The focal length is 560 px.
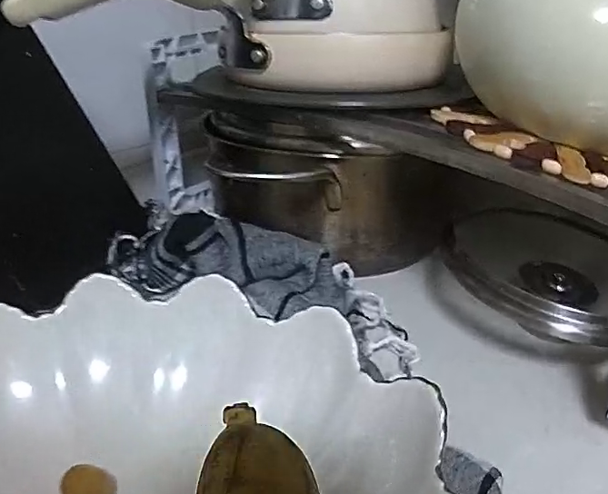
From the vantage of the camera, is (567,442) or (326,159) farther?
(326,159)

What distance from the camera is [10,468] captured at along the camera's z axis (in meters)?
0.234

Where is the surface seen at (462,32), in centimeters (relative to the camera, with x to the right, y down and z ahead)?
(9.7, -13.9, 32.4)

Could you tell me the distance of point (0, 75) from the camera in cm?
30.0

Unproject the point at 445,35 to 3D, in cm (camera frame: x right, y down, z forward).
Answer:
(10.0, -15.7, 37.7)

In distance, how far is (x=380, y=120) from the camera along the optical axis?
0.333 meters

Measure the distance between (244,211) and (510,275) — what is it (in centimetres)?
18.9

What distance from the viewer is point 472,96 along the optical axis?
1.187 ft

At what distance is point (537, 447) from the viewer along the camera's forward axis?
26.7 cm

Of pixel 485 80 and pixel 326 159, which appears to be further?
pixel 326 159

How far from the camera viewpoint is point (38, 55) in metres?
0.313

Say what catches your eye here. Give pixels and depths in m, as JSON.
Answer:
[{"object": "cream pot", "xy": [582, 41], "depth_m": 0.256}, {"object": "small tan fruit", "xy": [88, 489], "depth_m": 0.210}]

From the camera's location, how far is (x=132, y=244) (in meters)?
0.402

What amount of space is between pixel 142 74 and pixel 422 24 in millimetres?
216

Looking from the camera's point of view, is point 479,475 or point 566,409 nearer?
point 479,475

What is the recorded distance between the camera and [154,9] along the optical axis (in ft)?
1.473

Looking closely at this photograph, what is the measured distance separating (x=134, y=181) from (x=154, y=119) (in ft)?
0.201

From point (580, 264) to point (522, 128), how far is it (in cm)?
13.0
